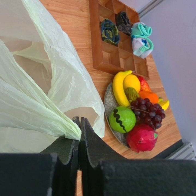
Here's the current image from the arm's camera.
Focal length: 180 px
**The bag seen at (70,131) is how far from the camera?**
~10.5 cm

**Distance of the surface at (182,54) from the lens?**
~87.3 cm

**Can you tell how far the surface at (117,69) is from the camera?**
~64.8 cm

**Please report the distance between the lens and the surface at (63,146).**
~8.6 cm

